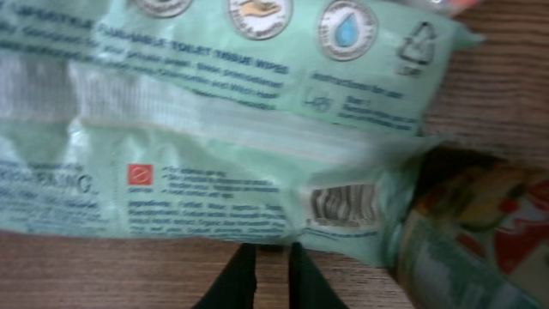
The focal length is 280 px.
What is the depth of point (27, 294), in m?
0.101
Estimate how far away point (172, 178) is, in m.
0.080
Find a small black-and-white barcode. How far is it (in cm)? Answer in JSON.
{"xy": [341, 202], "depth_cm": 8.9}
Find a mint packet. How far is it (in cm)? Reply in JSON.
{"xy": [140, 159], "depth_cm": 7.9}
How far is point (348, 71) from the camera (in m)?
0.079
